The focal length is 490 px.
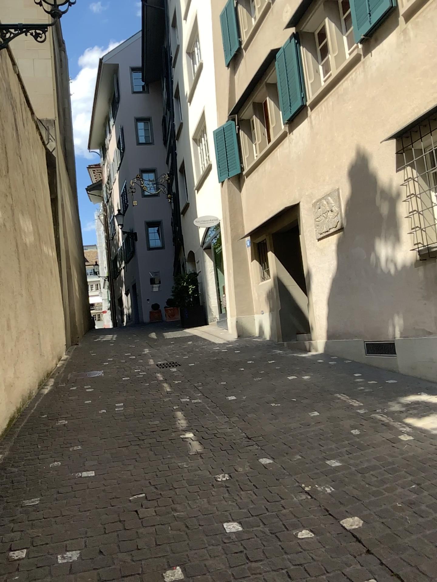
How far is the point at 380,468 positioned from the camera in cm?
337

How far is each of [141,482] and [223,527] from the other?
85 cm

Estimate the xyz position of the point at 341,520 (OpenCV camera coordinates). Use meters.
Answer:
(0.69, 1.30, 2.74)

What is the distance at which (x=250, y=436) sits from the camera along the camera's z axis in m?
4.19

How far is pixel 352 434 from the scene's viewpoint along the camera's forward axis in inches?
159

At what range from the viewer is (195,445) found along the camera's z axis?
159 inches

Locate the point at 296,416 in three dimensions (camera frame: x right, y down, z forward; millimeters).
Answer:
(731, 1213, 4645)

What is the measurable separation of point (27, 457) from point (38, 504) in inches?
35.7

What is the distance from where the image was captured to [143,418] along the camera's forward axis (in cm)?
482

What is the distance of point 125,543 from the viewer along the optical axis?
2.61m

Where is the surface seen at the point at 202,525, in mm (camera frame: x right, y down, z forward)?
(-95, 1340, 2758)

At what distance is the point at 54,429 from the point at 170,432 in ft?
3.67

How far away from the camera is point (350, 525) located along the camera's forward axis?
2686mm

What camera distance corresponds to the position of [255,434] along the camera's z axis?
423cm

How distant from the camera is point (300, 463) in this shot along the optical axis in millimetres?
3553
